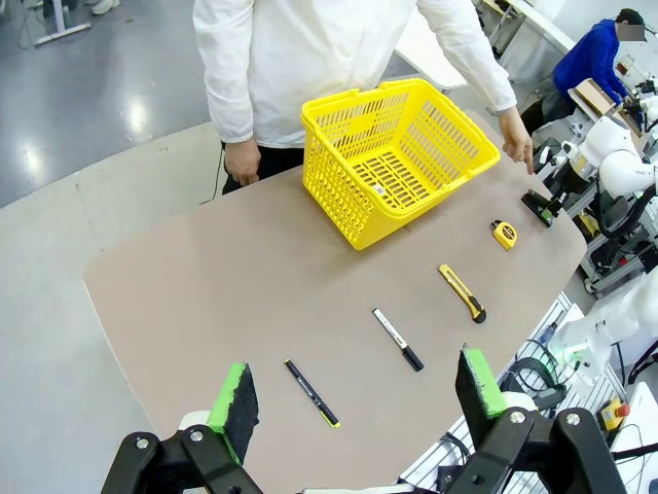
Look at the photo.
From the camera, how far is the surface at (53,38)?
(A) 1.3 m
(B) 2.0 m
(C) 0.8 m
B
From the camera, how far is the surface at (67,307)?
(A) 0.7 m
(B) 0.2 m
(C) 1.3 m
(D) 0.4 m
C
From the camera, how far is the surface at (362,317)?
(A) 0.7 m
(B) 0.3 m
A
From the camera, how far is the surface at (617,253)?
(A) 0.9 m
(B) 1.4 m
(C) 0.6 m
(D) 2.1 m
D
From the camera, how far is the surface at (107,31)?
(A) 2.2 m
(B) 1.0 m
A
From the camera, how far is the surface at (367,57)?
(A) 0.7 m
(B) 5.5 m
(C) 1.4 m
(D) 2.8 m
A
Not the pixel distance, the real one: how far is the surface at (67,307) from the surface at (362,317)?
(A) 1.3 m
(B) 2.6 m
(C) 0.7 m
A
